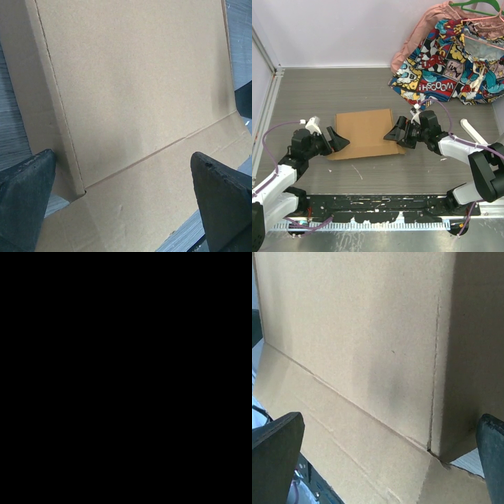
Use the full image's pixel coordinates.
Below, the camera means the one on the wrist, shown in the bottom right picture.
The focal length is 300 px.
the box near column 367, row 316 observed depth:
160 millimetres
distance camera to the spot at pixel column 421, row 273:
122 millimetres
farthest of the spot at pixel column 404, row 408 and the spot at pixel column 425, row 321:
The spot at pixel column 404, row 408
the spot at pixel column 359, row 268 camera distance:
158 millimetres
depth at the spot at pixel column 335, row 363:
200 millimetres
